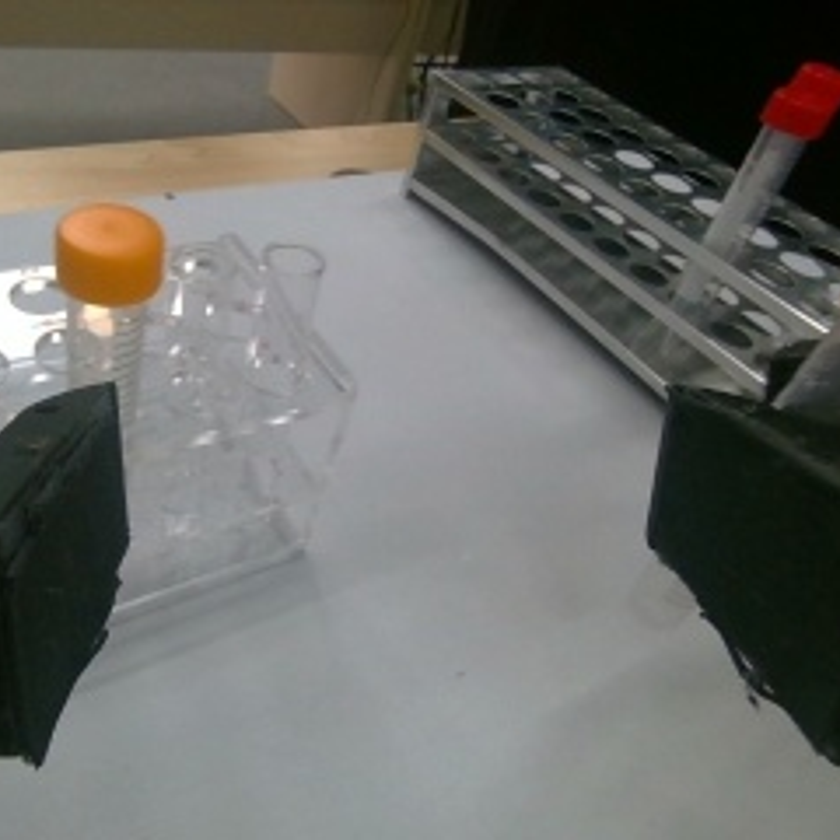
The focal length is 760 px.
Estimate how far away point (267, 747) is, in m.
0.20
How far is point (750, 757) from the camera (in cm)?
22.8
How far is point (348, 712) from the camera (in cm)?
21.4
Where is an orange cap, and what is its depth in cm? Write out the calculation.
Pixel: (106, 236)
Opposite edges: (57, 255), (162, 255)
Apparent span = 162 − 57 = 105 px
Physical span ≈ 1.9 cm
Depth = focal length × physical span ÷ apparent span = 760 × 1.9 ÷ 105 = 13.8 cm
